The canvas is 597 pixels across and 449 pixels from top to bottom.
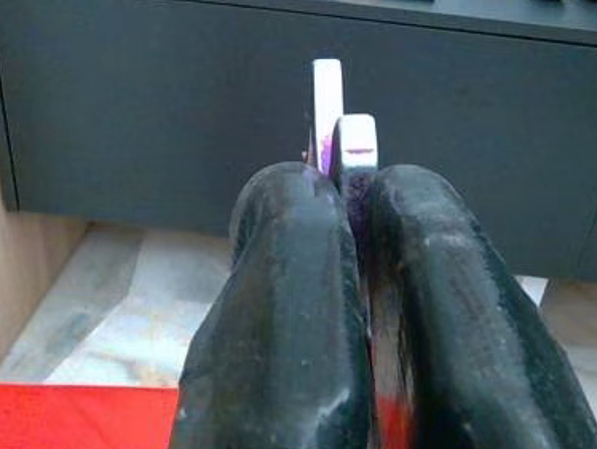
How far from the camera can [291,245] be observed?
67mm

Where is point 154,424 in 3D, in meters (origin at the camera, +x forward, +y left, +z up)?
(0.349, 0.076, -0.104)

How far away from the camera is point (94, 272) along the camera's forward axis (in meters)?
1.07

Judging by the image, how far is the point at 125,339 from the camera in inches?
38.23

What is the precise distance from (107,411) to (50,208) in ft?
1.81

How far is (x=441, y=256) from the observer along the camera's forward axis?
6.8cm

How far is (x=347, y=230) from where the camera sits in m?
0.07

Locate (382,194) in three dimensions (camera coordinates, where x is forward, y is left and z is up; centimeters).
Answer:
(8.5, -1.1, 0.4)

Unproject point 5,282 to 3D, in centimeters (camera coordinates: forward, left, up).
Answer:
(87.5, 39.7, -7.6)

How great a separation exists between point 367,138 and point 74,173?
0.77m

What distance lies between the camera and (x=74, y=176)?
31.87 inches

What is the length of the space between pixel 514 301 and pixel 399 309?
0.01 meters

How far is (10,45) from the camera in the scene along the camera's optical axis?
71.3cm

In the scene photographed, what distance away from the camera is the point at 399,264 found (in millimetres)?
71

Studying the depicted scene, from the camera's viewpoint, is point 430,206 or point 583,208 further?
point 583,208

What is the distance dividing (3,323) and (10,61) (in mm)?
370

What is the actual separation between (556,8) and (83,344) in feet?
2.58

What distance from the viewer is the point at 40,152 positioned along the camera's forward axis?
0.79 metres

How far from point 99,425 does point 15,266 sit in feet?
2.05
